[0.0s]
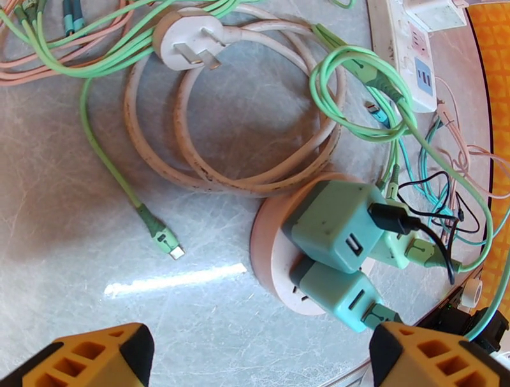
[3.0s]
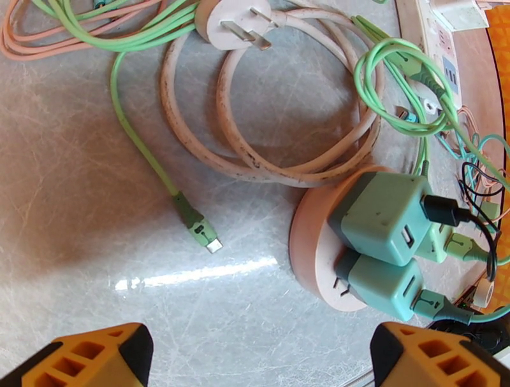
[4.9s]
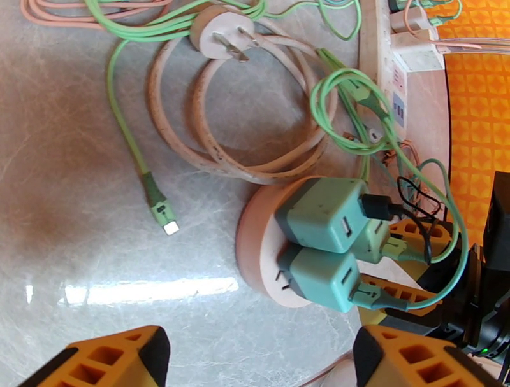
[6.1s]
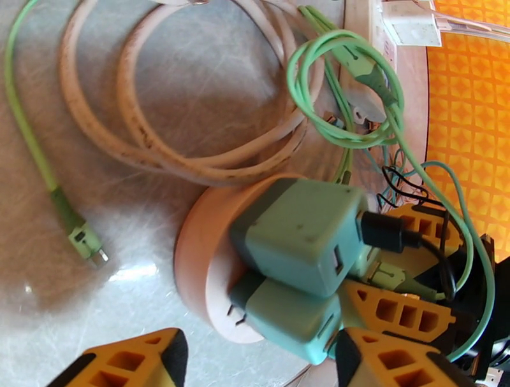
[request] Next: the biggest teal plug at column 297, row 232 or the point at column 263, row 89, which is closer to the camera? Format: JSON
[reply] {"answer": "biggest teal plug at column 297, row 232"}
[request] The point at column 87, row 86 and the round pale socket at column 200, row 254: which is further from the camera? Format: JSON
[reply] {"answer": "round pale socket at column 200, row 254"}
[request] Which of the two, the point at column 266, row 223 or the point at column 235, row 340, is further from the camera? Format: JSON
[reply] {"answer": "point at column 235, row 340"}
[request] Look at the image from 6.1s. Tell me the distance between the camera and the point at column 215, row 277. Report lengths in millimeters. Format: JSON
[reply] {"answer_mm": 112}
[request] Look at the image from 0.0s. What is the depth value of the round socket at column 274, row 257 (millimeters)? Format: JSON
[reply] {"answer_mm": 152}
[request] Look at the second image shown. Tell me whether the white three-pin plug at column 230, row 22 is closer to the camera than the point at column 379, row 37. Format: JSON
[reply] {"answer": true}
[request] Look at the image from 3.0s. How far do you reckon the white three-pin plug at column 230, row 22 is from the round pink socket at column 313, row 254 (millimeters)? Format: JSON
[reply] {"answer_mm": 127}
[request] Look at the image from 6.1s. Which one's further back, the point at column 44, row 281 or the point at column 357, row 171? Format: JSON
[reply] {"answer": "point at column 357, row 171"}
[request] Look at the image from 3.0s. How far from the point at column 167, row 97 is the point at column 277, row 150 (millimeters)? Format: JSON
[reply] {"answer_mm": 69}
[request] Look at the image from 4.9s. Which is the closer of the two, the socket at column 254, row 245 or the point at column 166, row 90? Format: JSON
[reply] {"answer": "point at column 166, row 90"}
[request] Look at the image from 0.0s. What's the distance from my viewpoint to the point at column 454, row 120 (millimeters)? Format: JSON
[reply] {"answer_mm": 298}
